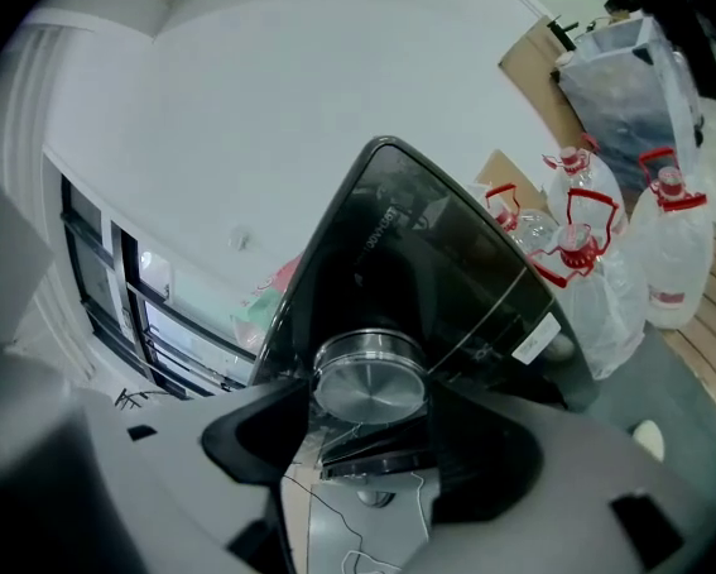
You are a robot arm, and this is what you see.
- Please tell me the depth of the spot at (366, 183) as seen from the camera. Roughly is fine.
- I'd estimate 7 centimeters.
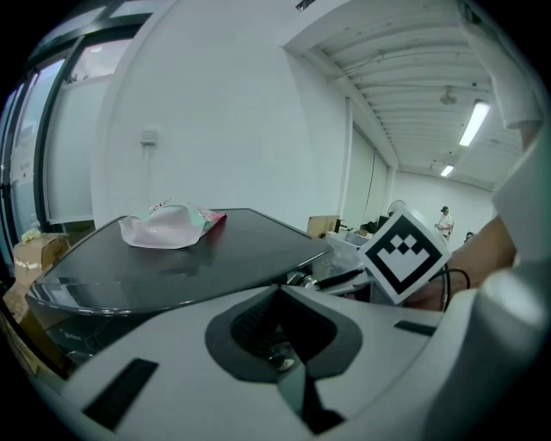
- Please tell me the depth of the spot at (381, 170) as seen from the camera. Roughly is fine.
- I'd estimate 270 centimeters.
